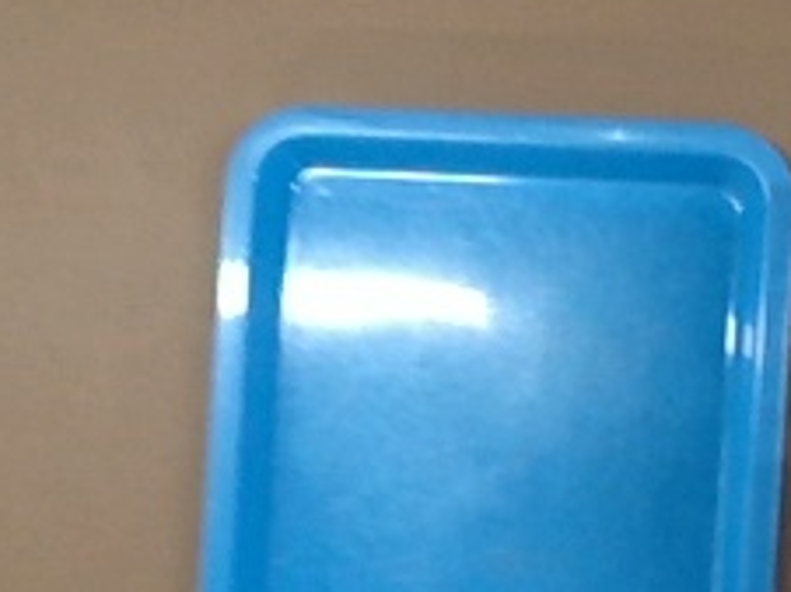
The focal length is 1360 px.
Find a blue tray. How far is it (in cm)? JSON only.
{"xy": [498, 425], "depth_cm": 64.5}
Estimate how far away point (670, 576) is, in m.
0.64
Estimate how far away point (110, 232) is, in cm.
66.3
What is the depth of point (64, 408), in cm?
66.6
